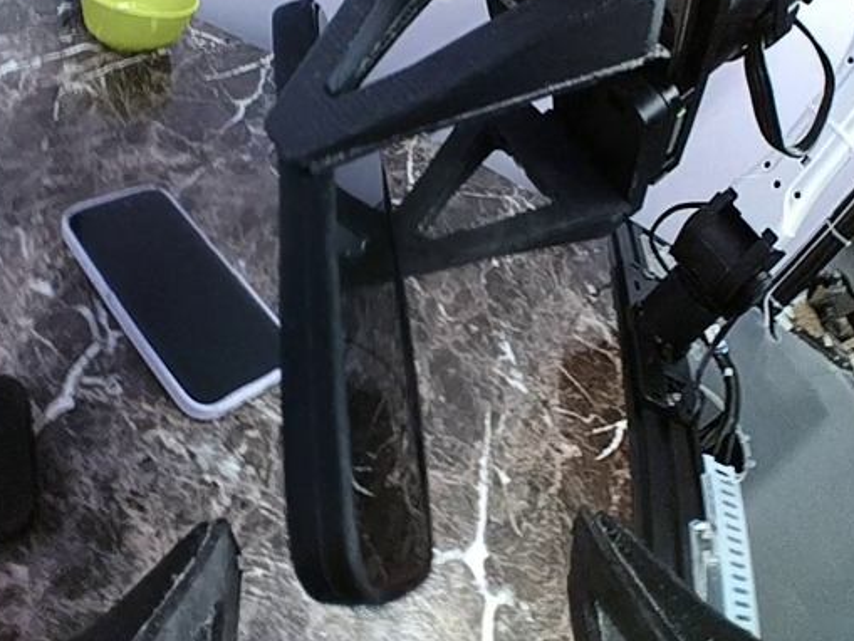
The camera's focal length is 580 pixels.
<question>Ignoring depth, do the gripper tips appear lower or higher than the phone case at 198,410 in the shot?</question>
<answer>Lower</answer>
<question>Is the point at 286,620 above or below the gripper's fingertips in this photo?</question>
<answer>Below</answer>
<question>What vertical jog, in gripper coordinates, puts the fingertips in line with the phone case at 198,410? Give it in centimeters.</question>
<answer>Down: 8.8 cm</answer>
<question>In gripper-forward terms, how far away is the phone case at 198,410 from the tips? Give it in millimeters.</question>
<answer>137 mm</answer>
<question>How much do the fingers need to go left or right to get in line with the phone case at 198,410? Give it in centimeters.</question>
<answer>Left: 9.5 cm</answer>
